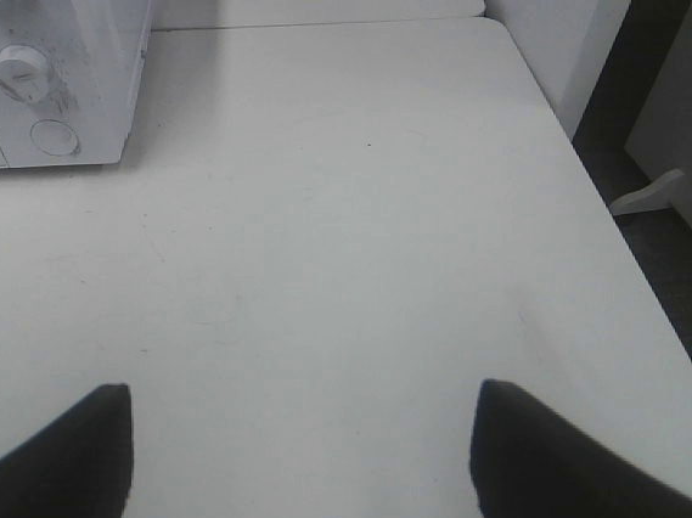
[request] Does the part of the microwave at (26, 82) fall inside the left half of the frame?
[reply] Yes.
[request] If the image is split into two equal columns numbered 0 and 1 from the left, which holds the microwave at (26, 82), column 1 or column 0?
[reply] Column 0.
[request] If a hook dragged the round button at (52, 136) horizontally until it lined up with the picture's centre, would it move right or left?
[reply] Right.
